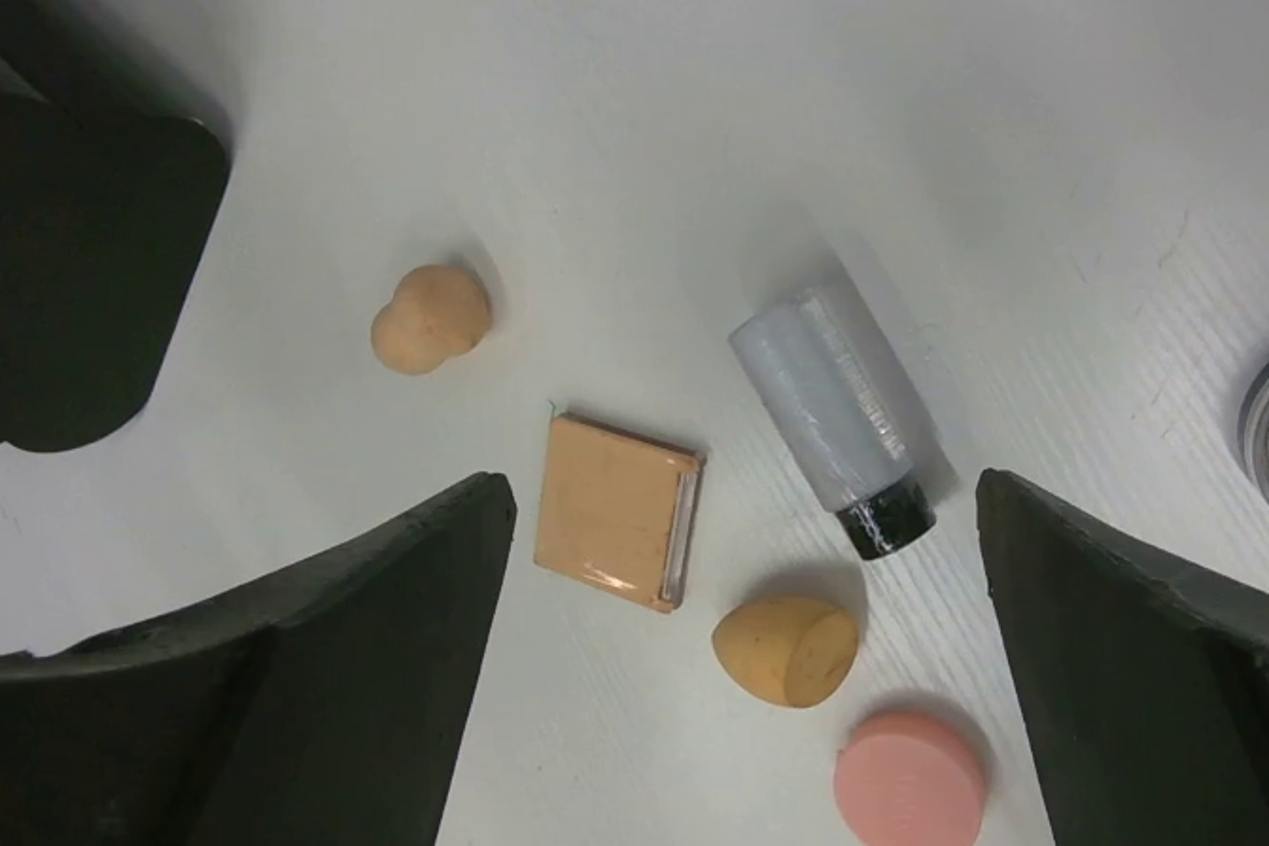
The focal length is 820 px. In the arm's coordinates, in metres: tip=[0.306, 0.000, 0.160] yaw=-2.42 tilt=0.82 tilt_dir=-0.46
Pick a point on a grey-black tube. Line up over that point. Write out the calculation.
Grey-black tube: pixel (834, 413)
Going straight down, the gripper lands at: (904, 382)
Gap right in the image ~ -0.017 m
Gap up in the image ~ -0.007 m
Image right, in the arm's axes = (cos(yaw), sin(yaw)) = (cos(-2.42), sin(-2.42)) = (-0.751, -0.661)
Image up, in the arm's axes = (-sin(yaw), cos(yaw)) = (0.661, -0.751)
Move = gap right * image right + gap up * image up = -0.017 * (-0.751, -0.661) + (-0.007) * (0.661, -0.751) = (0.008, 0.016) m
New position = tip + move = (0.306, 0.000) + (0.008, 0.016) = (0.314, 0.016) m
Length of the move = sqrt(0.008**2 + 0.016**2) = 0.018 m
Lined up to begin with (within 0.02 m)? 0.018 < 0.02, so yes
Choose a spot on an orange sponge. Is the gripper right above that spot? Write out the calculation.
Orange sponge: pixel (430, 320)
Going straight down, the gripper lands at: (904, 382)
Gap right in the image ~ -0.181 m
Gap up in the image ~ 0.020 m
Image right, in the arm's axes = (cos(yaw), sin(yaw)) = (cos(-2.42), sin(-2.42)) = (-0.751, -0.661)
Image up, in the arm's axes = (-sin(yaw), cos(yaw)) = (0.661, -0.751)
Move = gap right * image right + gap up * image up = -0.181 * (-0.751, -0.661) + 0.020 * (0.661, -0.751) = (0.149, 0.105) m
New position = tip + move = (0.306, 0.000) + (0.149, 0.105) = (0.455, 0.105) m
Length of the move = sqrt(0.149**2 + 0.105**2) = 0.182 m
Lined up (within 0.02 m)? 0.182 >= 0.02, so no
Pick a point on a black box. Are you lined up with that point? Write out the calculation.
Black box: pixel (42, 220)
Going straight down, the gripper lands at: (904, 382)
Gap right in the image ~ -0.345 m
Gap up in the image ~ 0.061 m
Image right, in the arm's axes = (cos(yaw), sin(yaw)) = (cos(-2.42), sin(-2.42)) = (-0.751, -0.661)
Image up, in the arm's axes = (-sin(yaw), cos(yaw)) = (0.661, -0.751)
Move = gap right * image right + gap up * image up = -0.345 * (-0.751, -0.661) + 0.061 * (0.661, -0.751) = (0.299, 0.182) m
New position = tip + move = (0.306, 0.000) + (0.299, 0.182) = (0.605, 0.182) m
Length of the move = sqrt(0.299**2 + 0.182**2) = 0.350 m
Lined up (within 0.02 m)? 0.350 >= 0.02, so no
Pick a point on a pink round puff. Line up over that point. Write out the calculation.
Pink round puff: pixel (912, 778)
Going straight down, the gripper lands at: (904, 382)
Gap right in the image ~ 0.009 m
Gap up in the image ~ -0.144 m
Image right, in the arm's axes = (cos(yaw), sin(yaw)) = (cos(-2.42), sin(-2.42)) = (-0.751, -0.661)
Image up, in the arm's axes = (-sin(yaw), cos(yaw)) = (0.661, -0.751)
Move = gap right * image right + gap up * image up = 0.009 * (-0.751, -0.661) + (-0.144) * (0.661, -0.751) = (-0.102, 0.102) m
New position = tip + move = (0.306, 0.000) + (-0.102, 0.102) = (0.204, 0.102) m
Length of the move = sqrt((-0.102)**2 + 0.102**2) = 0.144 m
Lined up to begin with (within 0.02 m)? 0.144 >= 0.02, so no
